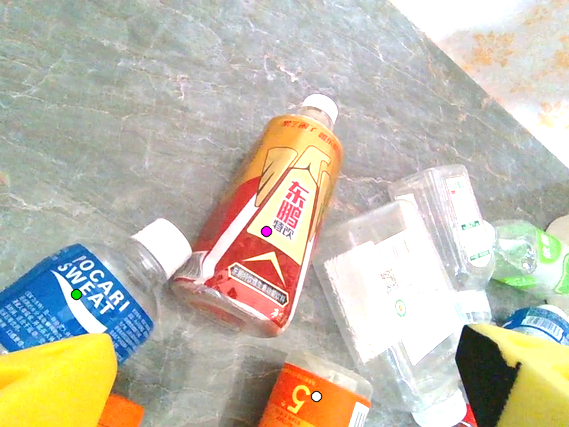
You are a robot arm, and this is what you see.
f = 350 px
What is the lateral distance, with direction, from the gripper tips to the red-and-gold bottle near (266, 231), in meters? 0.010 to the left
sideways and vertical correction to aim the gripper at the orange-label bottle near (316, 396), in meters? 0.018 to the right and 0.103 down
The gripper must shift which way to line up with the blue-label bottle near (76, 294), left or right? left
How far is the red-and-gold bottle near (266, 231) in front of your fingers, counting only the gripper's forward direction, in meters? 0.103
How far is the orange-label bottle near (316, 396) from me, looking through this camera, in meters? 0.193
